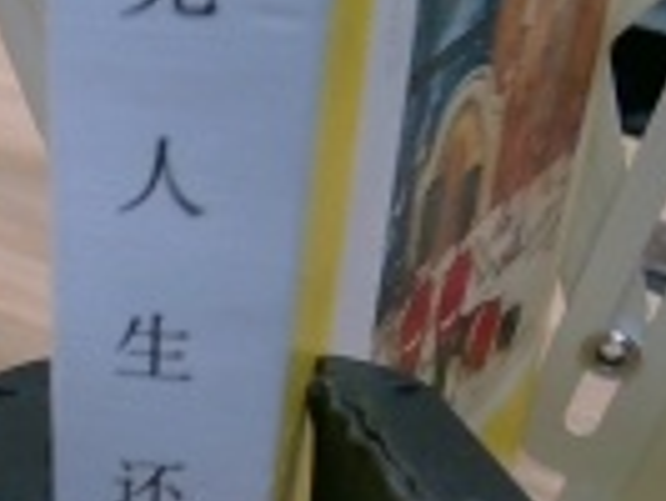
**What distance separates pixel (628, 288) from the camera?**
21.2 centimetres.

**What distance separates the book at (197, 147) from the camera?**
6.3 centimetres.

**What distance separates pixel (112, 318) from the camera?**
6.7 centimetres.

**What distance separates pixel (187, 468) from the camera?**
7.1 centimetres.

